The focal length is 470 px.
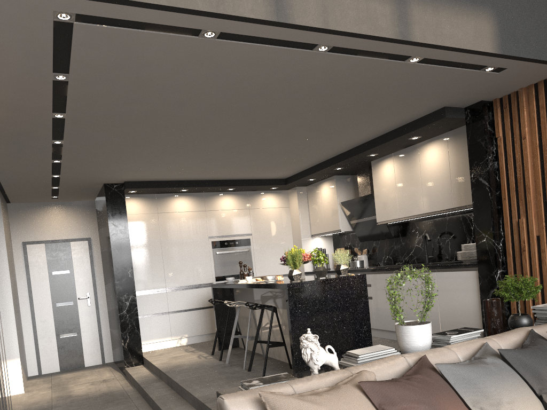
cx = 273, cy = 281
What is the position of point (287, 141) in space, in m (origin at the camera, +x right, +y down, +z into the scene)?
(0.15, -1.51, 5.05)

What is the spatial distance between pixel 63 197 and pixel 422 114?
526cm

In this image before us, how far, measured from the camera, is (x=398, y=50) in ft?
9.99

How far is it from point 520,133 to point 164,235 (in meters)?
4.79

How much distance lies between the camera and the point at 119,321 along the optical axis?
6.40 metres

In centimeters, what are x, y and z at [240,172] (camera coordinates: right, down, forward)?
(-45, -151, 647)

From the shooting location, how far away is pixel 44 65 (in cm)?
275

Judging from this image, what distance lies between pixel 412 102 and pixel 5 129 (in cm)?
345

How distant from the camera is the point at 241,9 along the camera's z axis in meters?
2.43

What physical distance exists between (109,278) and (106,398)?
216 centimetres

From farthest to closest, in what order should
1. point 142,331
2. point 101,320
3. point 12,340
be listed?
1. point 101,320
2. point 142,331
3. point 12,340

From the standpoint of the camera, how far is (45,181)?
5.80m

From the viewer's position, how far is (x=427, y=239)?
19.5ft

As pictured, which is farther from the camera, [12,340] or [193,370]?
[12,340]

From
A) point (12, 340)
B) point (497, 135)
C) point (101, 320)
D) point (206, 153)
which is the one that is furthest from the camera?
point (101, 320)

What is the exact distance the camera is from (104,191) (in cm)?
630

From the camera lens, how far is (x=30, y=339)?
7.15 meters

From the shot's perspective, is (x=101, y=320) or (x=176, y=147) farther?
(x=101, y=320)

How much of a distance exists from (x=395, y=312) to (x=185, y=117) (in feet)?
7.98

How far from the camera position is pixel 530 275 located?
4196 millimetres

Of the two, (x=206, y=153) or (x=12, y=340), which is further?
(x=12, y=340)

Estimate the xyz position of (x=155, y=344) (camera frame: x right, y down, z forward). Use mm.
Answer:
(-1746, 934, 6930)

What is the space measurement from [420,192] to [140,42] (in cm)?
372
